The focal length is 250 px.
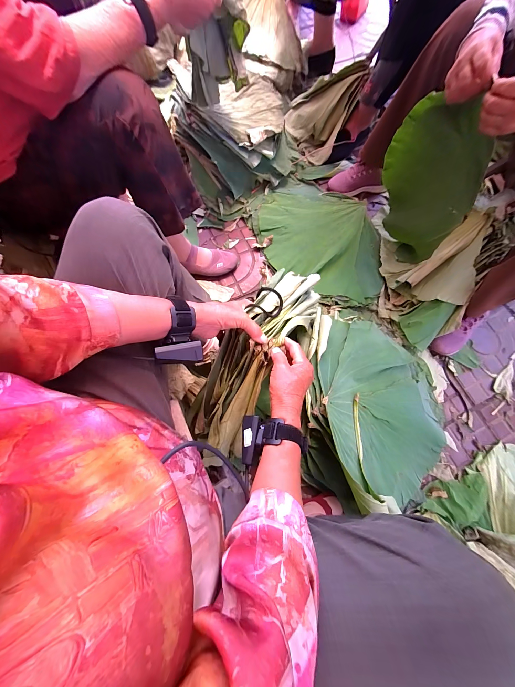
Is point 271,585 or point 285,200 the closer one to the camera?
point 271,585

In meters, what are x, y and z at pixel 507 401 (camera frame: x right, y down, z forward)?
(0.711, 0.166, 0.705)

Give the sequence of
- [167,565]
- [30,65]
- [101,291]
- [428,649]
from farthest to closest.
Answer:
1. [30,65]
2. [101,291]
3. [428,649]
4. [167,565]

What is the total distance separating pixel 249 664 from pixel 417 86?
1078 millimetres

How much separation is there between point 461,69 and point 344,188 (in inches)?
18.84

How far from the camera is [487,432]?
0.681 metres

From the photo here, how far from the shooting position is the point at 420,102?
0.536 meters

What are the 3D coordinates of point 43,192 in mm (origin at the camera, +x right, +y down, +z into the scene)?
(-443, -313, 513)

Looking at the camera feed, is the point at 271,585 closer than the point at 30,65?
Yes

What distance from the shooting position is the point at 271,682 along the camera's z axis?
15.5 cm

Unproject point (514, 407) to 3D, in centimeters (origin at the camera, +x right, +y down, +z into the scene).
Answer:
(72.7, 18.0, 70.2)

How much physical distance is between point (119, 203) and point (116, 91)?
0.770ft

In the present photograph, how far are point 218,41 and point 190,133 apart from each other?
0.234 m

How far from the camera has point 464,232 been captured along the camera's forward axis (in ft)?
2.267

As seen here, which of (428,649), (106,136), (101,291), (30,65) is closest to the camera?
(428,649)

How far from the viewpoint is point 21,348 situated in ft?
0.801

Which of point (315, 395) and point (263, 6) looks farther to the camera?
point (263, 6)

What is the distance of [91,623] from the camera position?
0.424 ft

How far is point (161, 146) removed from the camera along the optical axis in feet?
1.615

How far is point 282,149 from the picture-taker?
0.848 m

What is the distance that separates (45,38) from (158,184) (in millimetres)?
220

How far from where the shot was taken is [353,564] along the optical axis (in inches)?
10.32

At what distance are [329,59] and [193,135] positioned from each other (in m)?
0.802
